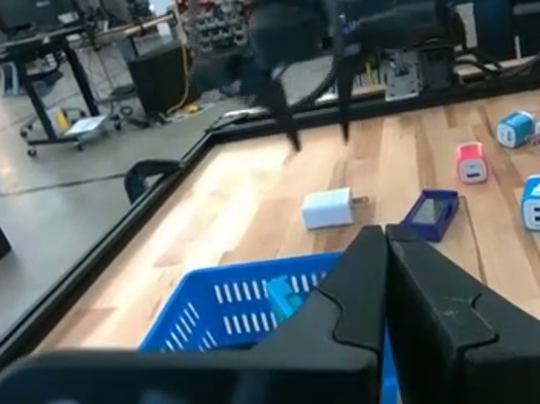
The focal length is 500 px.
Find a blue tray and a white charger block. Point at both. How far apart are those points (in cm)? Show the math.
Blue tray: pixel (217, 316), depth: about 34.6 cm
White charger block: pixel (326, 207), depth: about 47.4 cm
Offset in the image plane: about 9.6 cm
Depth offset = 47.4 - 34.6 = 12.8 cm
Total distance = sqrt(offset in the image plane^2 + depth offset^2) = sqrt(9.6^2 + 12.8^2) = 16.0 cm
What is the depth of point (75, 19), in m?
3.502
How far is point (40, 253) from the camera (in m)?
2.463
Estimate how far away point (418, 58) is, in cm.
73.5
